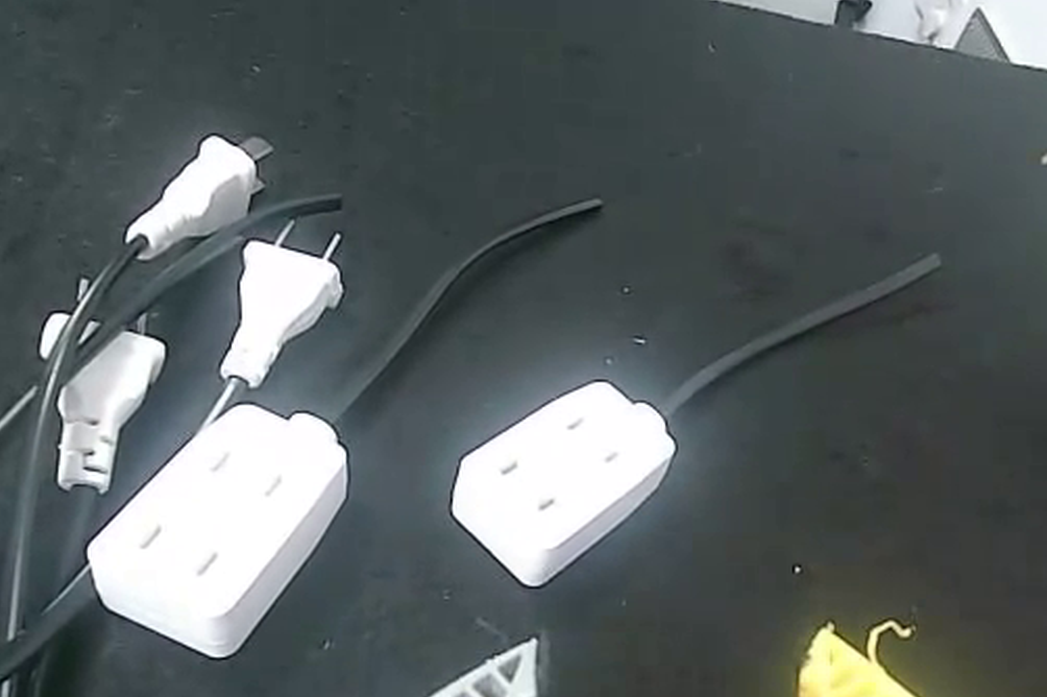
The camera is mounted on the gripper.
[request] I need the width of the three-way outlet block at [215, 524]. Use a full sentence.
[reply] The real width of the three-way outlet block at [215, 524] is roughly 3.3 cm.
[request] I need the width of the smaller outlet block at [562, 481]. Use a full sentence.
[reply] The real width of the smaller outlet block at [562, 481] is roughly 3.2 cm.
